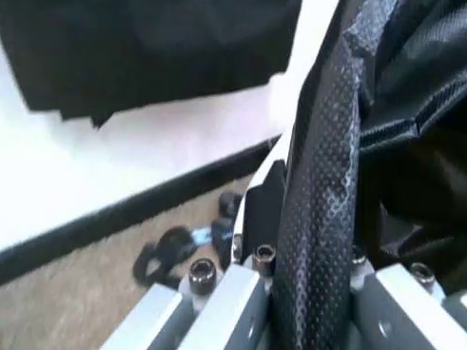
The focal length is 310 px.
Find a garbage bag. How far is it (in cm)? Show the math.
Pixel: (108, 30)
Edges: (0, 35), (293, 35)
Span in the image = 293 − 0 = 293 px
Real span ≈ 31.3 cm
Distance = focal length × real span / span in the image = 310 × 31.3 / 293 = 33.1 cm
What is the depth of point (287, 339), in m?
0.086
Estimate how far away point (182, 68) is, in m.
0.368
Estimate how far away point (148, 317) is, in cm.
7.5
